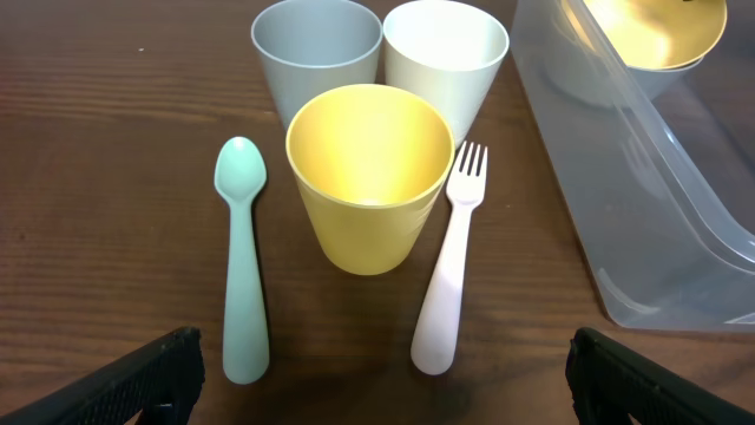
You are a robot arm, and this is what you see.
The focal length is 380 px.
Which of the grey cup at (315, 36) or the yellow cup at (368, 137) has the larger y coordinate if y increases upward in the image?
The grey cup
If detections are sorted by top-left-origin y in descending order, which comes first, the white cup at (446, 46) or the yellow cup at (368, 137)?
The yellow cup
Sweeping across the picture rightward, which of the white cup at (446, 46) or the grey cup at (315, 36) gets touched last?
The white cup
